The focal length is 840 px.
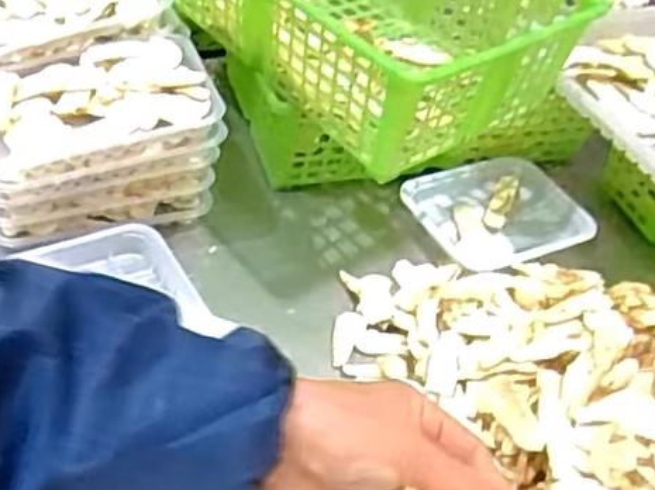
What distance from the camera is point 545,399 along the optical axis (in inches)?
21.65

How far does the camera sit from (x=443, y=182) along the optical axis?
2.492 feet

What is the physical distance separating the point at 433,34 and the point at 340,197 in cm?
16.8

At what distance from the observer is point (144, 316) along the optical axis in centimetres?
34.7

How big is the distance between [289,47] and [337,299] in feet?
0.647

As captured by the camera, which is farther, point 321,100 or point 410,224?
point 410,224

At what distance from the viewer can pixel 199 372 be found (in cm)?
32.8

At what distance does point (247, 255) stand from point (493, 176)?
0.791ft

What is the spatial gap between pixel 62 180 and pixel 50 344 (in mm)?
320

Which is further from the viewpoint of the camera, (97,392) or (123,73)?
(123,73)

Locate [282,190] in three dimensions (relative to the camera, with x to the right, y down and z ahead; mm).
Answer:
(-41, -48, 743)

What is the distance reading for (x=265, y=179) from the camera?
0.739m

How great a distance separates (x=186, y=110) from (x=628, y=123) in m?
0.340

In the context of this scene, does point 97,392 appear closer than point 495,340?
Yes

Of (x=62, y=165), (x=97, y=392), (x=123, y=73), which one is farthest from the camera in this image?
(x=123, y=73)

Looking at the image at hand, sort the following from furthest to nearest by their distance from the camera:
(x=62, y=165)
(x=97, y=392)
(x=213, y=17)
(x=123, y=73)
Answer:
(x=213, y=17) → (x=123, y=73) → (x=62, y=165) → (x=97, y=392)

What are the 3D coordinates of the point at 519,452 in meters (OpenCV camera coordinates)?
(0.120, 0.131, 0.554)

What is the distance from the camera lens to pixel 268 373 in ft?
1.102

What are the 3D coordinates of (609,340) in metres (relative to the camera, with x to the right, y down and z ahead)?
(0.182, 0.062, 0.575)

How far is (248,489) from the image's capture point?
33.3cm

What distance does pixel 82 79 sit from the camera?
0.639 metres

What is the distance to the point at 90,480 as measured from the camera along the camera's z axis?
1.008 feet

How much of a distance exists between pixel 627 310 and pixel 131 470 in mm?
417
